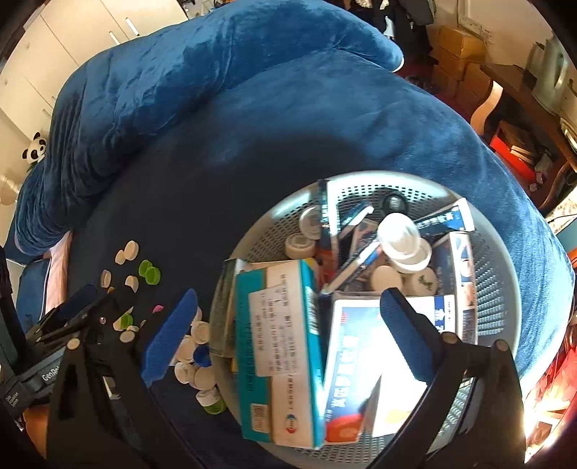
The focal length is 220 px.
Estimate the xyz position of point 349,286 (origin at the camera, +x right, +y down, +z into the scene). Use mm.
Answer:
(49, 43, 160)

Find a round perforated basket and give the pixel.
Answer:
(512,285)

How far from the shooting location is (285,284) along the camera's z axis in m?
0.144

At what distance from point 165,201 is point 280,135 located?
25.6 centimetres

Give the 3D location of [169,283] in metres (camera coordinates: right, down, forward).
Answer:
(-0.182, 0.083, 0.308)

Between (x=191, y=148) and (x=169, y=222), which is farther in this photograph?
(x=191, y=148)

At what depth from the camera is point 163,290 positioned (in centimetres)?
30.5

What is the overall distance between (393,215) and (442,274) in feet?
0.225

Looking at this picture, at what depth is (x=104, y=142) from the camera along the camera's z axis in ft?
1.312

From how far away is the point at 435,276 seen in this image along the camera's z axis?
160 mm

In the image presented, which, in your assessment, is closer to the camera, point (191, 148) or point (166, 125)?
point (191, 148)

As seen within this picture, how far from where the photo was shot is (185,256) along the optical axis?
31.7 centimetres

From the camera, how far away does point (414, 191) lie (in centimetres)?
17.6

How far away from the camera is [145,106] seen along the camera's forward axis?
0.393 meters

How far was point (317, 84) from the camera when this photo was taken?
39.4cm

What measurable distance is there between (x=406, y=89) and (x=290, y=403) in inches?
19.21

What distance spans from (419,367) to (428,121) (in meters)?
0.355

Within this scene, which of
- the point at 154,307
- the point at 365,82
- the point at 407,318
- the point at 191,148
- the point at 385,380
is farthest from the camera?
the point at 191,148
